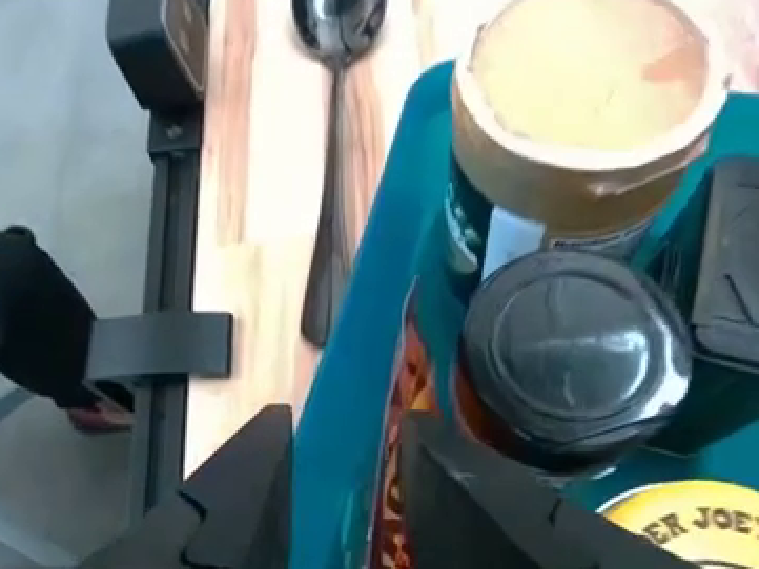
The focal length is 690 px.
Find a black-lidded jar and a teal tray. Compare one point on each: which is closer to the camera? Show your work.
Black-lidded jar: pixel (583, 362), depth ≈ 13.3 cm
Teal tray: pixel (387, 196), depth ≈ 20.4 cm
Compare the depths: 13.3 < 20.4
Closer to the camera: black-lidded jar
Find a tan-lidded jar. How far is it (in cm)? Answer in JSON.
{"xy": [589, 74], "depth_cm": 15.4}
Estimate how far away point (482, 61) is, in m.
0.160
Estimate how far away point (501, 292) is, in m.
0.143
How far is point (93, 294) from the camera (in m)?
1.248
